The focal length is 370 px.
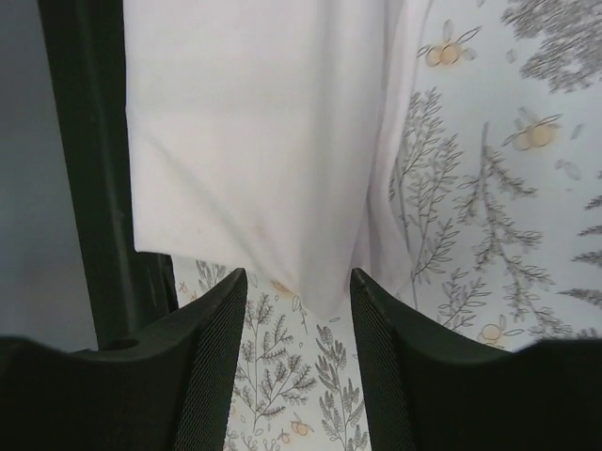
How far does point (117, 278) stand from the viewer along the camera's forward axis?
36.3 cm

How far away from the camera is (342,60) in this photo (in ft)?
0.652

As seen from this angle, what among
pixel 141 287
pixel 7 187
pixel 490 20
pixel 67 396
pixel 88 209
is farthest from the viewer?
pixel 7 187

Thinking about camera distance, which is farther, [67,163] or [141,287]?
[67,163]

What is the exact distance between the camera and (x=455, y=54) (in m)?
0.189

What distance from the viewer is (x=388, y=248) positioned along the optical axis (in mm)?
222

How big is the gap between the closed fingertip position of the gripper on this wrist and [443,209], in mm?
101

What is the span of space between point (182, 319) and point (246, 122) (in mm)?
156

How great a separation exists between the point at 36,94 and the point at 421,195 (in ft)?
1.347

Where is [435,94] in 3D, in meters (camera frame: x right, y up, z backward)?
(0.072, 0.073, -0.197)

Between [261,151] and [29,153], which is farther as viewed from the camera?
[29,153]

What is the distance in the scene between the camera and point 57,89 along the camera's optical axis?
365mm

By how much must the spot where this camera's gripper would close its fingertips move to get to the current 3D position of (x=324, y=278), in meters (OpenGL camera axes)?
(0.016, -0.012, -0.087)

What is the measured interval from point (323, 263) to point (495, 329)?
0.338ft

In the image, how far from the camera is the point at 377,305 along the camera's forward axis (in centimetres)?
10.3

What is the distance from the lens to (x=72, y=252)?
1.299ft

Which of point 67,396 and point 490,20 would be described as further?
point 490,20

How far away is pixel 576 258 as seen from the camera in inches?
6.96

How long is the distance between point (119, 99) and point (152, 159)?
0.113m

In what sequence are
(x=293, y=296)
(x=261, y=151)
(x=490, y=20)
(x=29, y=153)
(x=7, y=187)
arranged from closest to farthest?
(x=490, y=20), (x=261, y=151), (x=293, y=296), (x=29, y=153), (x=7, y=187)

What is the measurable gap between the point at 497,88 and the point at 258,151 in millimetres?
132

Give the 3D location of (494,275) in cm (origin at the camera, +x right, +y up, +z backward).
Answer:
(10.3, -2.5, -19.6)

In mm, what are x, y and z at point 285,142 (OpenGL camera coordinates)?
(-9, 51, -215)

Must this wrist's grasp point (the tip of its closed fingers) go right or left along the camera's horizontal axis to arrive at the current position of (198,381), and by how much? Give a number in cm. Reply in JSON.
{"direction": "left", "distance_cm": 2.1}

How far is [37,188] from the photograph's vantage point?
414 millimetres

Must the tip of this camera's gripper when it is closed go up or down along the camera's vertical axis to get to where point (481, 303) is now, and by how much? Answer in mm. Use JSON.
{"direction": "down", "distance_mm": 21}

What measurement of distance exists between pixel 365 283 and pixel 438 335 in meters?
0.050
